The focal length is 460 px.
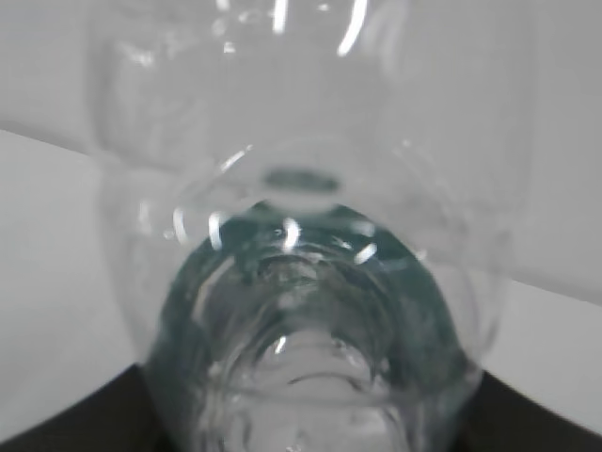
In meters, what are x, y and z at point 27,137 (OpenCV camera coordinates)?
(-0.340, -0.088, 0.574)

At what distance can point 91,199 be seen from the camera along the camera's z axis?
1.610ft

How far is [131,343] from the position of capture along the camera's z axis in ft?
1.154

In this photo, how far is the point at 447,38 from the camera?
13.67 inches

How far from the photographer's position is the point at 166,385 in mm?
76

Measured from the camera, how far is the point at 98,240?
441mm

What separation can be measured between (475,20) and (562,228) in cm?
19.6

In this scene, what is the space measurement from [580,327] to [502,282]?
7.2cm

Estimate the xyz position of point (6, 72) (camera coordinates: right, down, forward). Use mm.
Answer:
(-326, -149, 510)

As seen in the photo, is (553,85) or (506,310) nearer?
(553,85)

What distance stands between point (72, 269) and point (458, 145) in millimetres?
351

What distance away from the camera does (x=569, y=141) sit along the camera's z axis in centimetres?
35.9

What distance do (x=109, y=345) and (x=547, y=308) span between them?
37.7cm

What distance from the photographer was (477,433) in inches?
2.41

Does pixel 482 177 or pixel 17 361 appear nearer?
pixel 17 361

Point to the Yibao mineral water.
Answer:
(301, 282)

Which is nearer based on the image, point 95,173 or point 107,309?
point 107,309

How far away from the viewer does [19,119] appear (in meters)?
0.552
